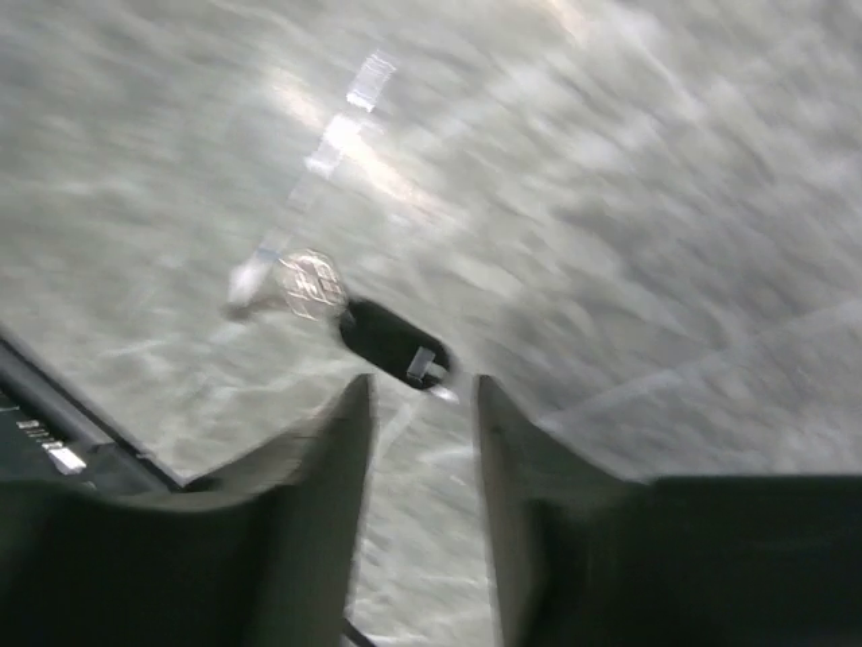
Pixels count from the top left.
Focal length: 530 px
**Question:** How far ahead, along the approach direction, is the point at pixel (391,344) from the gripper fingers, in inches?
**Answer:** 1.5

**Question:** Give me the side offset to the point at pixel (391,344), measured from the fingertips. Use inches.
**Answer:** left 0.5

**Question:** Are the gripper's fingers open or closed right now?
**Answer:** The gripper is open, with a clear gap between its two fingers.

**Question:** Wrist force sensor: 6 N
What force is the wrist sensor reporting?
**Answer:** 6 N

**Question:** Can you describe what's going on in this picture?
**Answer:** A gripper with dark fingers is reaching over a pale, greenish-grey marbled surface, and the view is a bit blurred. A small black oval item with a metallic-looking piece lies ahead of it beside a round, patterned disc and a clear, shiny strip. Part of a dark object with a straight edge shows at the left.

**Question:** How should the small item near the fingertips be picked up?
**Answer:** Close the fingers gently around its dark oval body, since it is small and lies flat on the surface.

